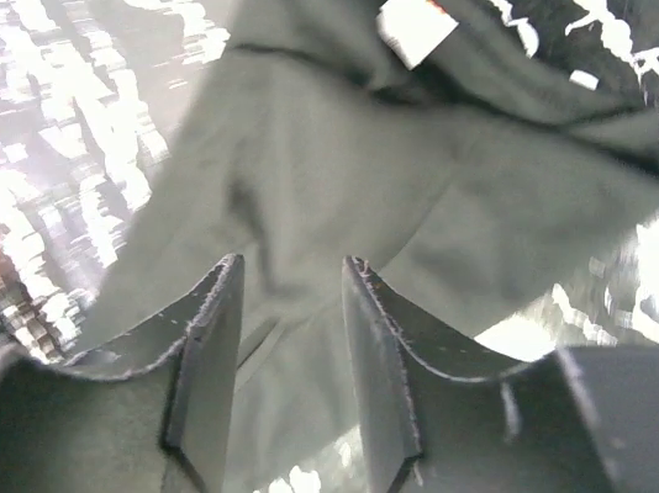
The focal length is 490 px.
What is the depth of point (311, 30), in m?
0.25
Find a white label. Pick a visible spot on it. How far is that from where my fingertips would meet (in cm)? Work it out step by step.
Where the fingertips would meet: at (291, 265), depth ~ 14.9 cm
White label: at (414, 25), depth ~ 22.6 cm
Forward = object depth - fingertip depth = 22.6 - 14.9 = 7.7 cm
Right of the fingertips ~ 5.6 cm
Down from the fingertips ~ -10.2 cm
Total distance = sqrt(forward**2 + right**2 + down**2) = sqrt(7.7**2 + 5.6**2 + (-10.2)**2) = 14.0 cm
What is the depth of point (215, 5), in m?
0.28
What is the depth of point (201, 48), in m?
0.29
